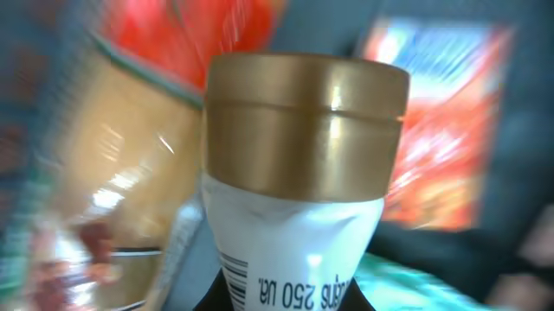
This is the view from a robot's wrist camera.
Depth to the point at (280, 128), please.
Estimated at 2.5 inches.
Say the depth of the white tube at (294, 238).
That's 2.5 inches.
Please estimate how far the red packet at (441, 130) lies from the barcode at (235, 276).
Roughly 4.4 inches in a straight line.
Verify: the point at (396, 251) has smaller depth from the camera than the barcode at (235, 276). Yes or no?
No.
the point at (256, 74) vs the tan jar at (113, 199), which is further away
The tan jar at (113, 199) is more distant.
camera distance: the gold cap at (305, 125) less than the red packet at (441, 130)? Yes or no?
Yes.
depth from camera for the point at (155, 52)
Maybe 4.8 inches.
